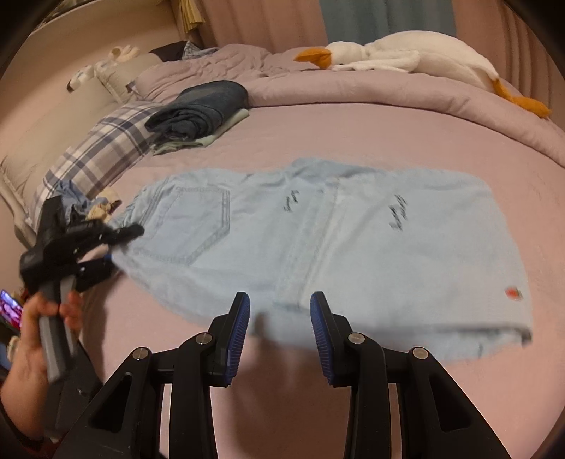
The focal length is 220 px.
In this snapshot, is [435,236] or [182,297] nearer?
[435,236]

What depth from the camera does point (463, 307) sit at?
0.10 metres

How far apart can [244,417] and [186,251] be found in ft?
0.53

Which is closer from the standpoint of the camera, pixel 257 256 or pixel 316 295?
pixel 316 295

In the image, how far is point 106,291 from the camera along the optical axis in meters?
0.22

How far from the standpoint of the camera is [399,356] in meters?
0.07

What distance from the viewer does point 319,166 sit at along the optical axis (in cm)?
23.1

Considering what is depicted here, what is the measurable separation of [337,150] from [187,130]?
326 millimetres

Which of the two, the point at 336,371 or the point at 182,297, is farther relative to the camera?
the point at 182,297

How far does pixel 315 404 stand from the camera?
0.11 metres

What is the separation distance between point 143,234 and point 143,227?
0.47 inches

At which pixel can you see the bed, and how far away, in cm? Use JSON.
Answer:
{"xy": [353, 124], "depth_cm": 34.6}

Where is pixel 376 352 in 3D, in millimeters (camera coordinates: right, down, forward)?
(34, 40, 67)

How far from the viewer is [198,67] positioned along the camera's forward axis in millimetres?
696

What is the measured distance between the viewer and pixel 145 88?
585mm

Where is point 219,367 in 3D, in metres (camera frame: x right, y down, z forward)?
(-0.022, 0.044, 0.066)

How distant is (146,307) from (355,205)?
0.23 metres

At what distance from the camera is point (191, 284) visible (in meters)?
0.19
